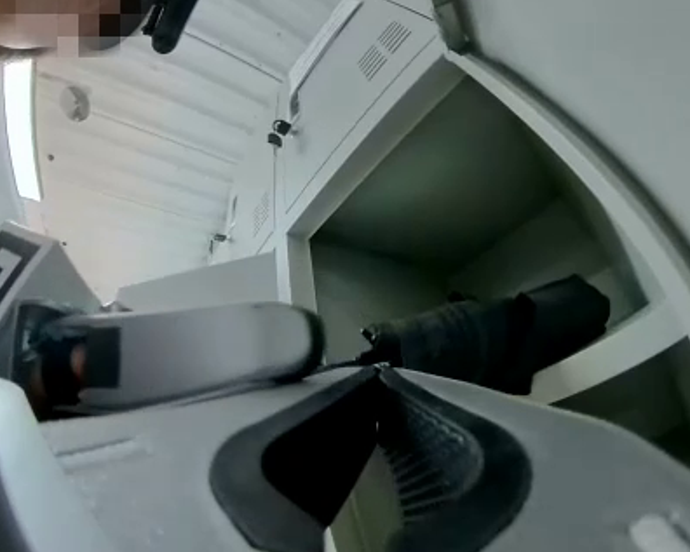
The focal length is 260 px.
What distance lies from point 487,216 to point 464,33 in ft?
1.04

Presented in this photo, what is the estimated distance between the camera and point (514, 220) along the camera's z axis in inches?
16.53

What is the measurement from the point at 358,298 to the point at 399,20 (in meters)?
0.33

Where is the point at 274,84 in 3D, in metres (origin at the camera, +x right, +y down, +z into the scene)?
(-0.470, -1.151, 1.363)

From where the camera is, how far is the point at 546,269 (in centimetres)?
39.5

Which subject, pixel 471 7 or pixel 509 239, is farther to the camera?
pixel 509 239

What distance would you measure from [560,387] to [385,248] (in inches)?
12.73

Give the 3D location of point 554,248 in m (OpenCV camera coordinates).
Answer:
(0.376, -0.042, 0.384)

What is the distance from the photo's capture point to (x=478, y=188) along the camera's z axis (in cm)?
32.3

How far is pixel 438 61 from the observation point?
150mm

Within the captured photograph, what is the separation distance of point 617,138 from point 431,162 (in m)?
0.22

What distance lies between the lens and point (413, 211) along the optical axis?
343 mm

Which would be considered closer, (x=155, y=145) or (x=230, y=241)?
(x=230, y=241)

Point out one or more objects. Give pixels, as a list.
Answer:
- umbrella [511, 321]

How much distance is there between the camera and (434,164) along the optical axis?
27.1 cm

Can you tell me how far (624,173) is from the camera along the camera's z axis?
64 mm

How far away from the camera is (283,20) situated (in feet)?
3.39

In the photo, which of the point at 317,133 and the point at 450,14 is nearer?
the point at 450,14
